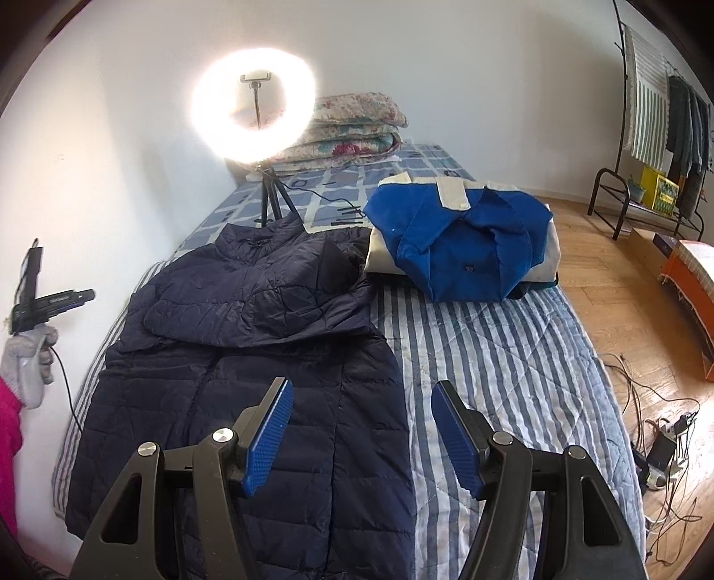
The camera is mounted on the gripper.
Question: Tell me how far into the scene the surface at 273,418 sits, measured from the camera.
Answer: It's 93mm away.

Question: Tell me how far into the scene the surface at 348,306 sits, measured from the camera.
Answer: It's 369mm away.

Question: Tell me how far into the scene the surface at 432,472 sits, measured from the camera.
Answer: It's 242mm away.

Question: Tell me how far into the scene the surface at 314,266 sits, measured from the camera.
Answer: It's 404mm away.

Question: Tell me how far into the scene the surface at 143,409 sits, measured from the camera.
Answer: It's 298mm away.

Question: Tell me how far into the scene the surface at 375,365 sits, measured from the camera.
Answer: It's 319mm away.

